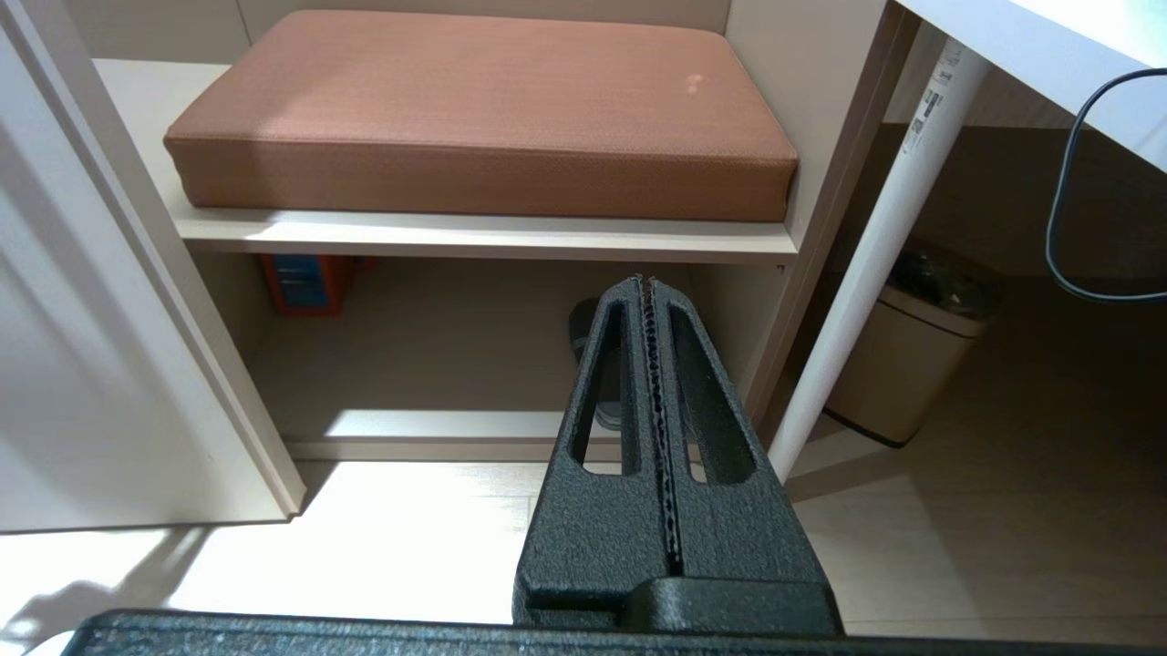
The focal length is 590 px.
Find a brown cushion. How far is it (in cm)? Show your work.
Pixel: (390, 112)
Endpoints: (190, 106), (775, 121)
Size in the image = √((775 − 190)² + (121 − 106)²) = 585 px
Real size ≈ 65.9 cm
Depth = focal length × real size ÷ size in the image = 590 × 65.9 ÷ 585 = 66.5 cm
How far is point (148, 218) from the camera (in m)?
0.526
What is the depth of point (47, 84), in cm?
43.2
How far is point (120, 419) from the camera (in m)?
0.670
